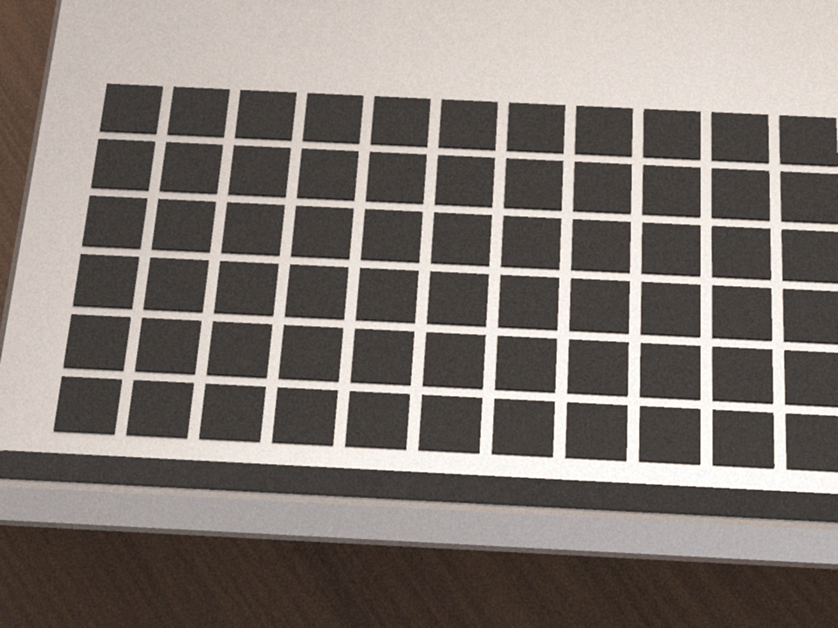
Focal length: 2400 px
1. How far does pixel [169, 390] lie from the point of view of this shot?
Judging by eye, pixel [169, 390] is 62.8 cm from the camera.
2. Find the depth of pixel [692, 221].
The distance from the camera to pixel [692, 221] is 65.6 cm.
3. How far does pixel [612, 427] lie from the point of view of this shot?
Relative to the camera, pixel [612, 427] sits at a depth of 62.2 cm.
4. distance camera pixel [798, 607]
The distance from the camera to pixel [798, 607] is 61.1 cm.
5. what depth is pixel [419, 184] at
From where the picture was taken, pixel [419, 184] is about 66.1 cm away.
6. what is distance of pixel [185, 187] to the camera
The estimated depth of pixel [185, 187] from the camera is 66.1 cm.
7. how far away is pixel [614, 253] from the camera in this shot
The z-distance from the camera to pixel [614, 253] is 64.9 cm.
